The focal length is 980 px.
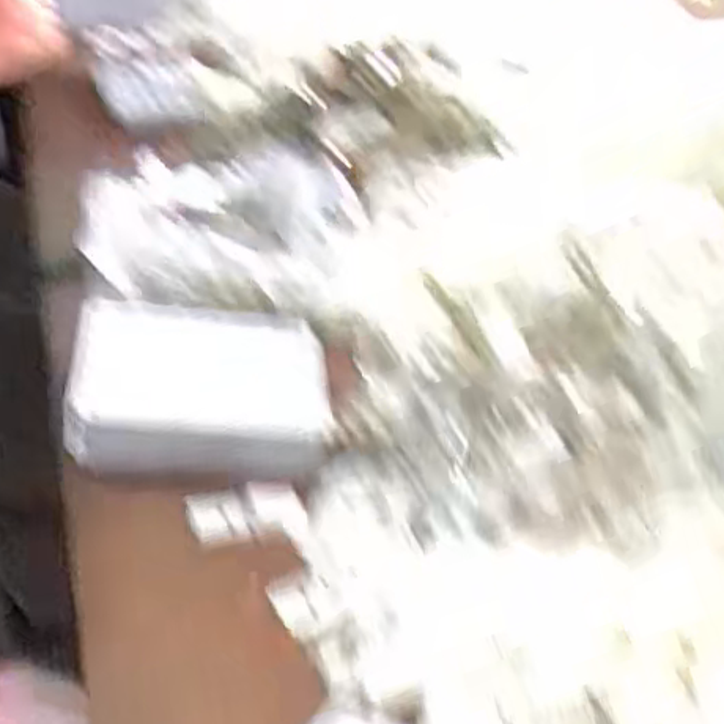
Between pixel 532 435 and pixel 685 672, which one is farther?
pixel 532 435

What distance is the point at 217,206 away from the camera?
695mm

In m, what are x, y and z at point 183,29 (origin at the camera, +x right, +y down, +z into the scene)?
(-0.211, -0.392, 1.166)

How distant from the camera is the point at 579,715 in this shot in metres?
0.403

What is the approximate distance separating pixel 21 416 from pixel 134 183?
32.5cm

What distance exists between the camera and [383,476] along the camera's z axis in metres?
0.525

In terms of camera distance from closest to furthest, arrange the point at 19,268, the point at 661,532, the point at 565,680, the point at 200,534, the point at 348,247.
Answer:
the point at 565,680 → the point at 661,532 → the point at 200,534 → the point at 348,247 → the point at 19,268

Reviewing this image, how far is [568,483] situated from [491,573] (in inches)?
2.36

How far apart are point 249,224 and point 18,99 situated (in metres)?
0.250

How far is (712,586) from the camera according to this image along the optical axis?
0.436m

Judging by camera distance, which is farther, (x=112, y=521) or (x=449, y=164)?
(x=449, y=164)

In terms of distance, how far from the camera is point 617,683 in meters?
0.408

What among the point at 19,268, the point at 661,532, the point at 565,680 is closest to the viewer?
the point at 565,680

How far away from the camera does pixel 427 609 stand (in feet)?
1.443

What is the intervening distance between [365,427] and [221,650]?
0.467 ft

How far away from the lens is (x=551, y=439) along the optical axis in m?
0.474

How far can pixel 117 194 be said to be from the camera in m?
0.634

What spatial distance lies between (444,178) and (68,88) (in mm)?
365

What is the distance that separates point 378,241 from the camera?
0.734 meters

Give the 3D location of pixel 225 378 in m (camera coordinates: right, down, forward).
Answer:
(-0.080, 0.010, 0.579)

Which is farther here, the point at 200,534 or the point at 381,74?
the point at 381,74

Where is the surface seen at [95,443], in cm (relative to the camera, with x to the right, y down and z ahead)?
(-14.0, 4.3, 51.4)

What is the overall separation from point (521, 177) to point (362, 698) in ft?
1.584
